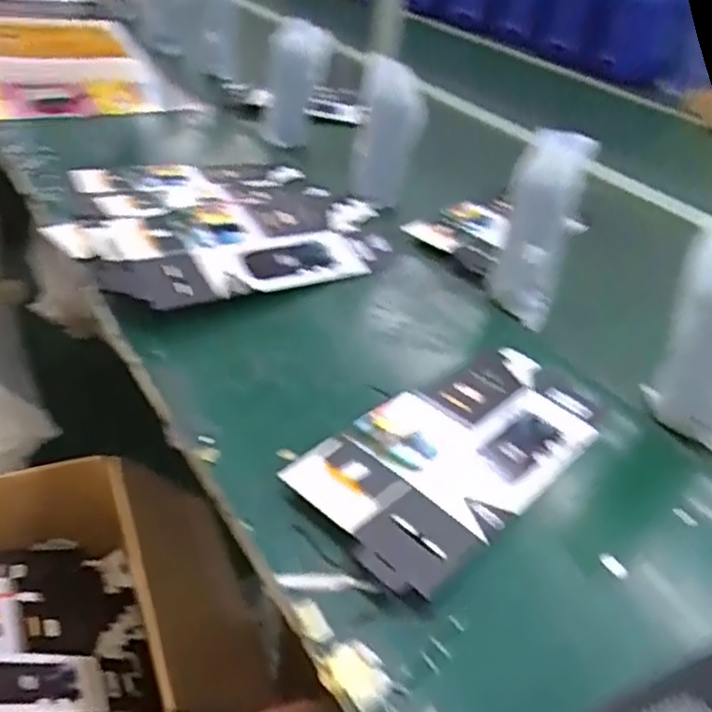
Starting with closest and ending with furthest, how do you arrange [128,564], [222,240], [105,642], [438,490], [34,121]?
[438,490], [222,240], [105,642], [128,564], [34,121]

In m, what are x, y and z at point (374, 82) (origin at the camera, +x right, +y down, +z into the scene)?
(0.028, -0.427, 1.050)

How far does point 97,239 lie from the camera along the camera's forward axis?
0.771 m

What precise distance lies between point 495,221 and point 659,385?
39.3 cm

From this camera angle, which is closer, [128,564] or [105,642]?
[105,642]

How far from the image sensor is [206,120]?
1.358 m

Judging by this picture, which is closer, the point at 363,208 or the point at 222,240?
the point at 222,240

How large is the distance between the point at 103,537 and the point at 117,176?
1.743ft

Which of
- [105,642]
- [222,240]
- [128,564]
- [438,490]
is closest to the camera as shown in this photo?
[438,490]

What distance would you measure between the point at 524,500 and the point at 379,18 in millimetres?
1456

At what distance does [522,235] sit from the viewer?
0.763 m

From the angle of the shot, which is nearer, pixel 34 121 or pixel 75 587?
pixel 75 587

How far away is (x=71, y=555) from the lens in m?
1.000

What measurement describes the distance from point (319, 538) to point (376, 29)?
5.020 ft

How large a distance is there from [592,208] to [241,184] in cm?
55.7

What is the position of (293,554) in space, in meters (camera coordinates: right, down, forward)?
(-0.044, 0.139, 0.472)

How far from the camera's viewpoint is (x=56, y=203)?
95.1cm

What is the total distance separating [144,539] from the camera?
1046mm

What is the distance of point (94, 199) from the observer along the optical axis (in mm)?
895

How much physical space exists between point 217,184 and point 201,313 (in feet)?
1.194

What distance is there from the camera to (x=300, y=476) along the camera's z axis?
52.0 centimetres

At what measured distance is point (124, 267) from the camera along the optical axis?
0.683m

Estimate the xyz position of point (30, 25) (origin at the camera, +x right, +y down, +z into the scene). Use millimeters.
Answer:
(-813, -824, 1679)
